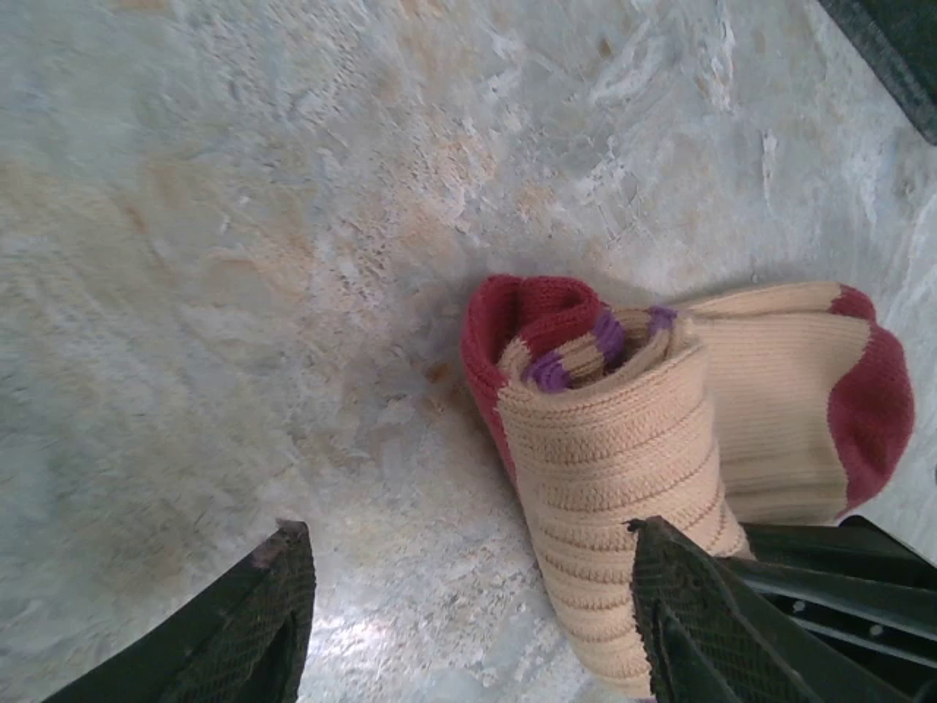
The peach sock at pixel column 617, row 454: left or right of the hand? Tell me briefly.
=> Easy: right.
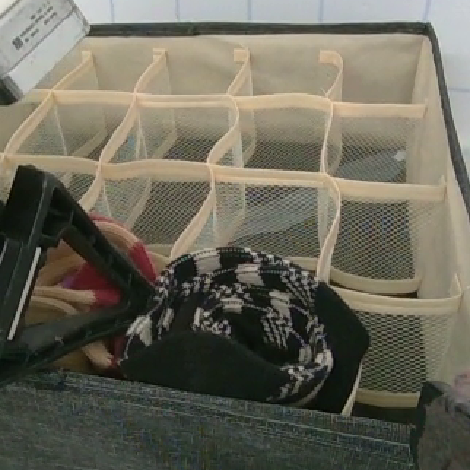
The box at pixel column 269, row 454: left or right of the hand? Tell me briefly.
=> Easy: right.
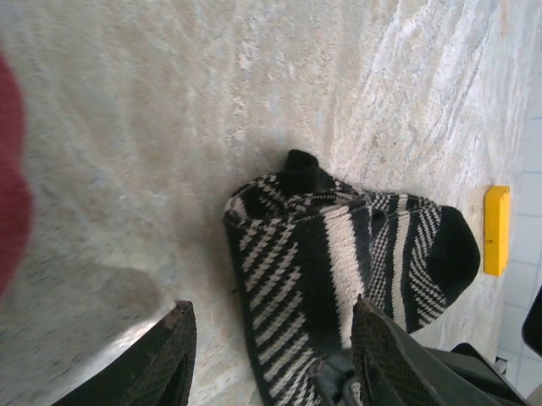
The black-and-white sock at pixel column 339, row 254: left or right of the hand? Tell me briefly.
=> Easy: right.
